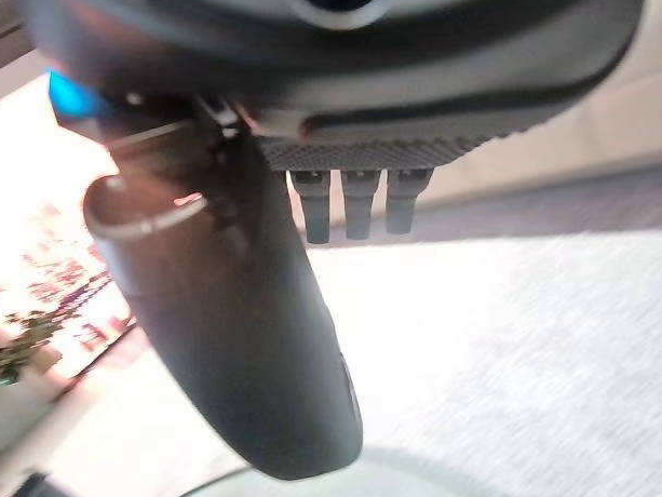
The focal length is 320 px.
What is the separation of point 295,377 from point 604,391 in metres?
0.522

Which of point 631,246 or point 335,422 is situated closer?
point 335,422

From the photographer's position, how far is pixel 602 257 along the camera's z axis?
57.1 cm

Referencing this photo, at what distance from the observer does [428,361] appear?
65.7cm

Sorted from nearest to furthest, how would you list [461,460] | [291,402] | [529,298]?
[291,402]
[461,460]
[529,298]

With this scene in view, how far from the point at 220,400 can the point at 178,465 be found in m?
1.125

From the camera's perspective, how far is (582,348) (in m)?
0.474

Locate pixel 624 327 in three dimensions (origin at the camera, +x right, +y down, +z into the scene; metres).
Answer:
(0.413, 0.112, 0.455)

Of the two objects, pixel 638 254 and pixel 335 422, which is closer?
pixel 335 422

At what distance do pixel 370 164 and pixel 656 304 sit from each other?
585mm

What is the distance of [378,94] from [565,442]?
1.707 feet

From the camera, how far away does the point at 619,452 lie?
354 millimetres

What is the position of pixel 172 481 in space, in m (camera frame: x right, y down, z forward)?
(-0.438, 0.642, 0.871)

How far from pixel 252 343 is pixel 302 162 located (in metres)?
0.043

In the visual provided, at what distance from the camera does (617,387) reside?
1.331 ft

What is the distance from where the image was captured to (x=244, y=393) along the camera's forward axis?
0.210ft

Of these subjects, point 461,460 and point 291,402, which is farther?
point 461,460

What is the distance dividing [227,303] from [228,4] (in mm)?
43

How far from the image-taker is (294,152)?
0.235 ft

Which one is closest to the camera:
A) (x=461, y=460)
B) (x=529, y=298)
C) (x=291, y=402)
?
(x=291, y=402)

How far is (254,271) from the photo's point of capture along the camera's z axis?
0.056 m

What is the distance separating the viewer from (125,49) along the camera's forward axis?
4.5 cm

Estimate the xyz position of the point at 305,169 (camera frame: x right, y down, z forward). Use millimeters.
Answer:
(-7, -20, 83)
